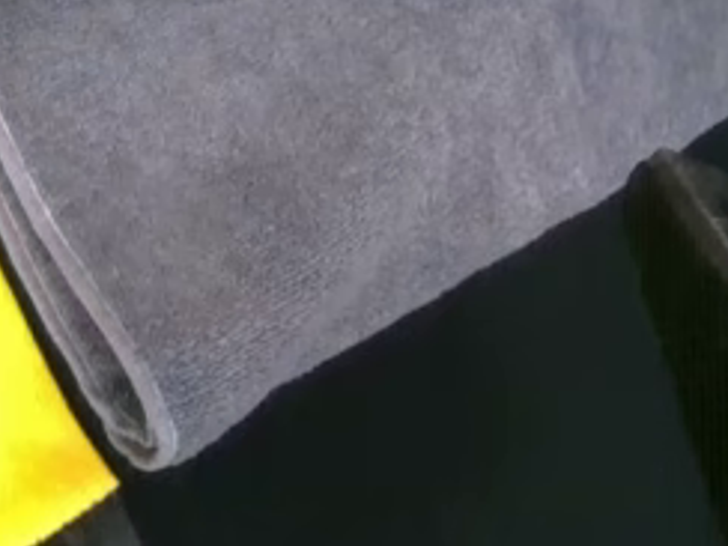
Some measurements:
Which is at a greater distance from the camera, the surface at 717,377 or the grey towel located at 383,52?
grey towel located at 383,52
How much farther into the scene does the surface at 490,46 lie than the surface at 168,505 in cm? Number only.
5.2
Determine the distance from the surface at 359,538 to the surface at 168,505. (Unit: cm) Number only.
6.6
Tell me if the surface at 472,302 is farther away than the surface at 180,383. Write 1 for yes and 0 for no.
1
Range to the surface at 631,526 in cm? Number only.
36.9
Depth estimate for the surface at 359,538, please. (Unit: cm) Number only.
31.2
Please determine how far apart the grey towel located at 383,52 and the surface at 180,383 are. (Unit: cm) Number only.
12.4
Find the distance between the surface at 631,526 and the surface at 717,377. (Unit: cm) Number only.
27.7
